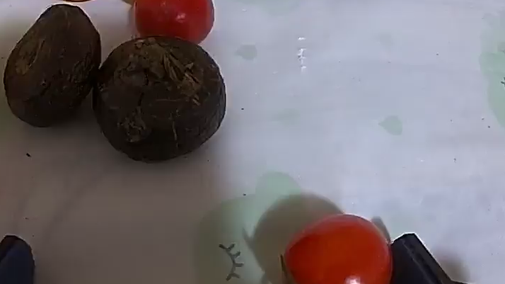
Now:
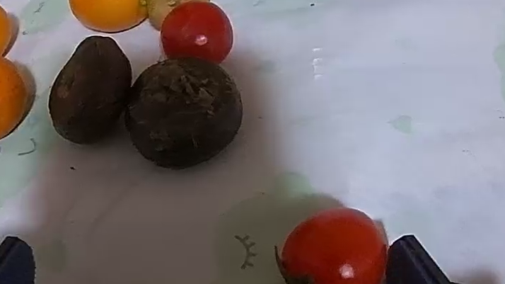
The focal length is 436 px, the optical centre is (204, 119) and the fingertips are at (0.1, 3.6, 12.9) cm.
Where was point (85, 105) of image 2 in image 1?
[49, 83]
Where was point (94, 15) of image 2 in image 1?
out of view
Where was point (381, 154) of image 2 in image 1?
[370, 157]
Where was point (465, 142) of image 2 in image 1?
[454, 148]
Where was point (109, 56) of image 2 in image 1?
[79, 29]
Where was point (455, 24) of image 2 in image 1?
[441, 26]
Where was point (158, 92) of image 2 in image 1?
[135, 74]
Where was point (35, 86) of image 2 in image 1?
out of view
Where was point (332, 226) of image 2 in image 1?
[338, 235]
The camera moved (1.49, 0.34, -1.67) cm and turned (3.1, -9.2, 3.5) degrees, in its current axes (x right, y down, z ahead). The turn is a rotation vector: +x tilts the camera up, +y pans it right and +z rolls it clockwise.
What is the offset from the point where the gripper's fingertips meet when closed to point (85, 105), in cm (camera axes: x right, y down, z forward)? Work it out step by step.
Same point in image 1: (49, 83)
Lens distortion: too large to triangulate
Depth by eye ≈ 14.9 cm
Right of the camera = (x − centre x) × depth ÷ focal length = (85 − 204) × 14.9 ÷ 436 = -4.1 cm
Down from the camera = (y − centre y) × depth ÷ focal length = (105 − 119) × 14.9 ÷ 436 = -0.5 cm
Offset = (right, down, depth) − fingertips = (-4.1, -0.5, 14.9) − (0.1, 3.6, 12.9) = (-4.2, -4.1, 2.0) cm
Between the fingers? no
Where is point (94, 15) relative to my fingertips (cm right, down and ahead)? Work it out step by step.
Same point in image 1: out of view, so can't triangulate
Depth by eye ≈ 19.4 cm
Right of the camera ≈ -5.1 cm
Down from the camera ≈ -4.8 cm
Offset = (right, down, depth) − fingertips = (-5.1, -4.8, 19.4) − (0.1, 3.6, 12.9) = (-5.2, -8.4, 6.5) cm
Between the fingers? no
